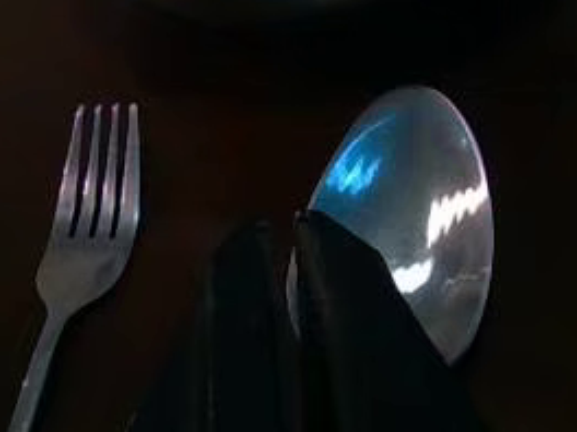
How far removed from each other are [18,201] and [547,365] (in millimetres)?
138

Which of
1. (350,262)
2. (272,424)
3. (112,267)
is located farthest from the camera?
(112,267)

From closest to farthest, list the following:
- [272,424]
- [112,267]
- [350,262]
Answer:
[272,424] < [350,262] < [112,267]

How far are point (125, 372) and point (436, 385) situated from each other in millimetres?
131

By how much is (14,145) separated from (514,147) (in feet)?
0.447

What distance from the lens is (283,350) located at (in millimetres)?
82

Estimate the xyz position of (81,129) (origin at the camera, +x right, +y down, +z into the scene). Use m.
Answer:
(-0.059, -0.024, 0.249)

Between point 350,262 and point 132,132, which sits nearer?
point 350,262

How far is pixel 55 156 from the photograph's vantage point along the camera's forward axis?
0.245 meters

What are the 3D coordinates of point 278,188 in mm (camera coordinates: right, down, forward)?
(-3, -7, 223)

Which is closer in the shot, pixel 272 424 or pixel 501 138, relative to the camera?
pixel 272 424

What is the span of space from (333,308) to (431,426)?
0.64 inches

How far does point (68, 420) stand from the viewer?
19.4 centimetres

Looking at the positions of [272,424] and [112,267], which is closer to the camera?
[272,424]

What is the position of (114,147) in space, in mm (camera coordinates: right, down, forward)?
(-47, -19, 240)

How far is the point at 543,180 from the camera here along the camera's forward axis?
0.691 feet

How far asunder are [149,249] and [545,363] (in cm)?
9.3

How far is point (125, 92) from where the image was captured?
25.7cm

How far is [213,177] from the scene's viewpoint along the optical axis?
230mm

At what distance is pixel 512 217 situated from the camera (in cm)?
20.6

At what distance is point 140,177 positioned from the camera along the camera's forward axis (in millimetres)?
235

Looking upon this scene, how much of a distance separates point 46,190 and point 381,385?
17.8 centimetres

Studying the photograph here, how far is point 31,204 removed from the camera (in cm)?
23.5
